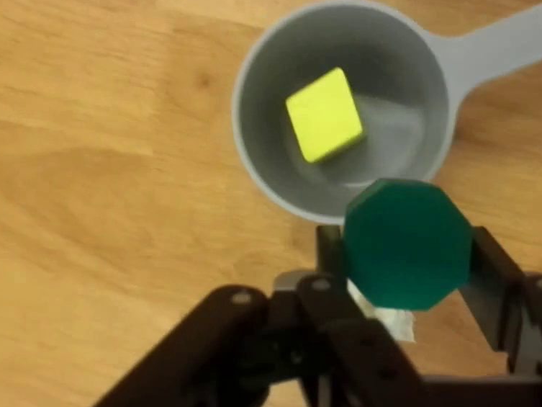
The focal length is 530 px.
The green block near column 407, row 248: how wide, in inches? Approx. 1.5 in.
Let's figure out how wide the yellow block near column 323, row 115 is. In inches, please. Approx. 1.1 in.
If you measured straight from the green block near column 407, row 248 to the yellow block near column 323, row 115 with a ruler, what would you get, in inches? Approx. 3.5 in.
